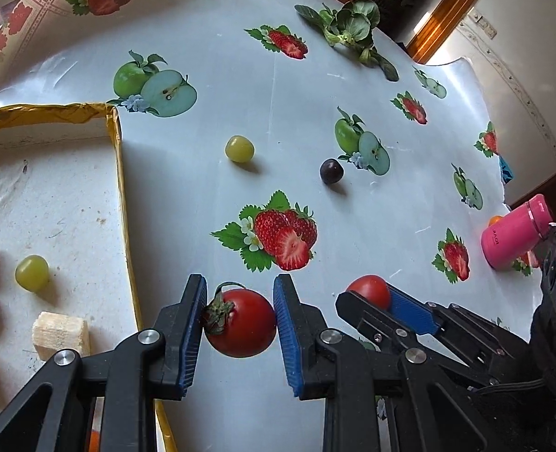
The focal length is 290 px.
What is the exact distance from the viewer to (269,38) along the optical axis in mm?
318

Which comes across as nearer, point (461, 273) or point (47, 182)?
point (47, 182)

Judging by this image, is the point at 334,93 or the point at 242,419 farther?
the point at 334,93

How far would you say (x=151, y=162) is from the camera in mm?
222

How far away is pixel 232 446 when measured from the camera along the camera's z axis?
0.513ft

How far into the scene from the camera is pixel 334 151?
1.034 ft

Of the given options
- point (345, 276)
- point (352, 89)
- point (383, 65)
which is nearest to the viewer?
point (345, 276)

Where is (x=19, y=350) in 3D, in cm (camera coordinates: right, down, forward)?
(-17.0, 9.1, 11.9)

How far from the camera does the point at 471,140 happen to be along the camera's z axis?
19.29 inches

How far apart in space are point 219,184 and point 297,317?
17.2cm

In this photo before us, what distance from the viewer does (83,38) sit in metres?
0.217

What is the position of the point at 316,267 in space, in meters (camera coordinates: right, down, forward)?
(0.034, 0.036, 0.248)

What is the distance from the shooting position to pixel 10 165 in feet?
0.516

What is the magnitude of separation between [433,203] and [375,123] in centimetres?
13.8

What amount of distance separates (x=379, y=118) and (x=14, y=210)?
444 mm

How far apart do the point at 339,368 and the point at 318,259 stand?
183 mm

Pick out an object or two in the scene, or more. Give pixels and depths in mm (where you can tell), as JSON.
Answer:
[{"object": "dark grape", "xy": [332, 170], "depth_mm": 277}, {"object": "pink bottle", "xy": [517, 232]}, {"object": "yellow-rimmed tray", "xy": [121, 192], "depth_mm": 159}, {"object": "green grape", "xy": [32, 272], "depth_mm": 132}, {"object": "leafy green vegetable", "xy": [350, 28], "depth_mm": 391}, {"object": "green stem", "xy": [218, 313], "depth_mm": 103}]

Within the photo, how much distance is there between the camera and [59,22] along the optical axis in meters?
0.198
